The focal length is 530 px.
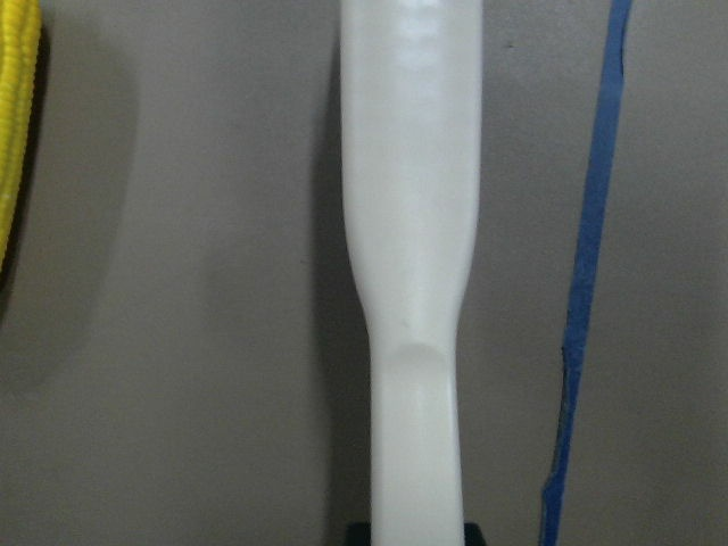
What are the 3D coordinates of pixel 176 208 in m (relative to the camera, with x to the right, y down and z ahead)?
(-0.091, -0.030, 0.254)

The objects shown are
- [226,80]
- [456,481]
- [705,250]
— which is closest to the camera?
[456,481]

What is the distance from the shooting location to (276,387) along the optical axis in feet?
0.817

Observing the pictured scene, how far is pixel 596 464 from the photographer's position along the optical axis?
0.234 metres

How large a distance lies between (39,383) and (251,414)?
0.111 metres

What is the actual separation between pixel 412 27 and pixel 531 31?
0.112 metres

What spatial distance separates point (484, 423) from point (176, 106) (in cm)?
20.8

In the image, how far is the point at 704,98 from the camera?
22.7cm

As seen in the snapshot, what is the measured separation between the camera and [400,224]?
0.145 m

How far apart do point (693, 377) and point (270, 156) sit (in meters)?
0.214

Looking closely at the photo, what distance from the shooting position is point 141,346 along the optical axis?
10.11 inches

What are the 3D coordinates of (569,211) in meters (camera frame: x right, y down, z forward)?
(0.090, -0.027, 0.234)

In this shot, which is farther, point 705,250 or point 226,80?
point 226,80

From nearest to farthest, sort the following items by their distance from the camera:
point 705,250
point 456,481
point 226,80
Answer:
point 456,481 → point 705,250 → point 226,80

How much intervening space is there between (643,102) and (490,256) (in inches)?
3.68

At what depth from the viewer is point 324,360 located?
0.246 metres

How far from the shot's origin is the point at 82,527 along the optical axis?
0.261 meters

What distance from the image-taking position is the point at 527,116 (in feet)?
0.770

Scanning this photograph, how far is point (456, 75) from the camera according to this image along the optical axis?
150 mm

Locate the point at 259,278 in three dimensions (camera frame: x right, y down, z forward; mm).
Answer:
(-50, 3, 249)

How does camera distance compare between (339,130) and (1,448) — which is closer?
(339,130)

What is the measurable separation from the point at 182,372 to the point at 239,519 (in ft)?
0.247
